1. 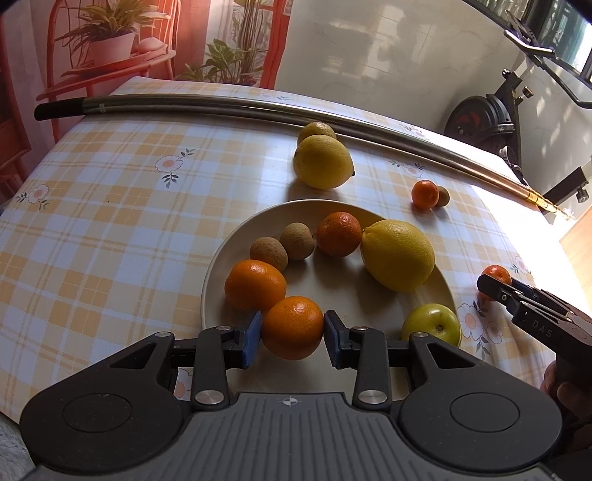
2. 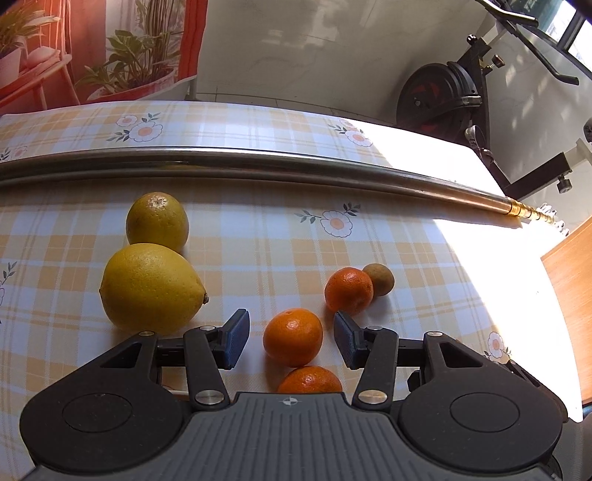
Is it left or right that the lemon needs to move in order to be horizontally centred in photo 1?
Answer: left
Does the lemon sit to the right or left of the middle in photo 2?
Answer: left
